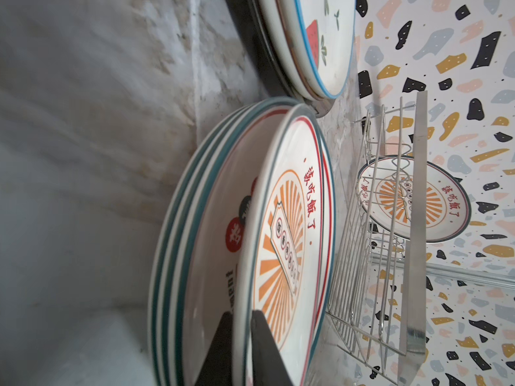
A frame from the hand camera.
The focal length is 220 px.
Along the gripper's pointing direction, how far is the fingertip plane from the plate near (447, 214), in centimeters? 23.8 centimeters.
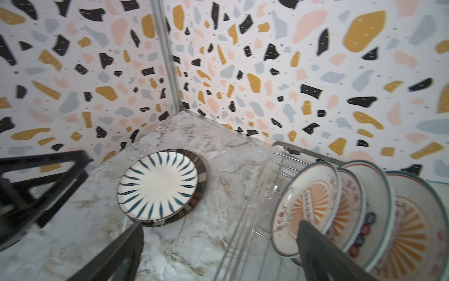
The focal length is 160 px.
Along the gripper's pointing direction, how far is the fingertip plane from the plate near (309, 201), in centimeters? 15.5 centimeters.
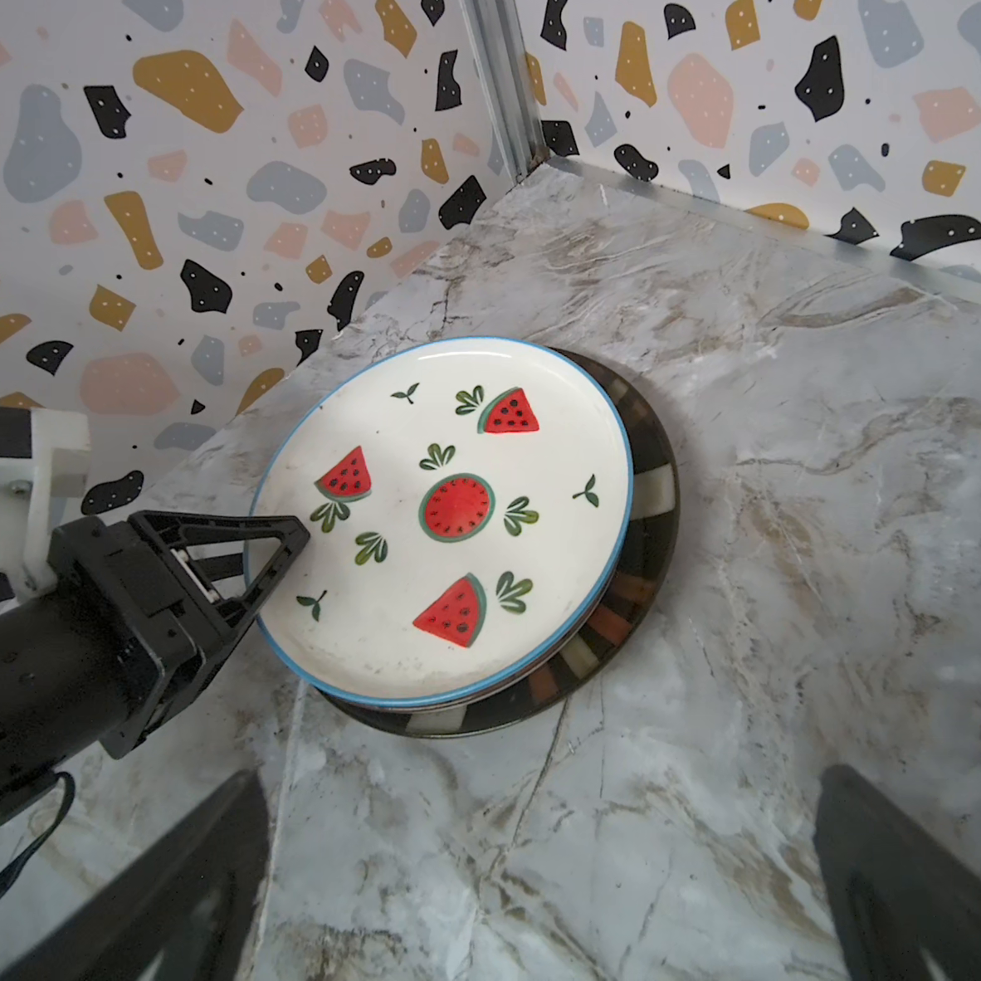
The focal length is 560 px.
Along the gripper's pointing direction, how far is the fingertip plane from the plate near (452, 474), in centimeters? 21.5 centimeters.
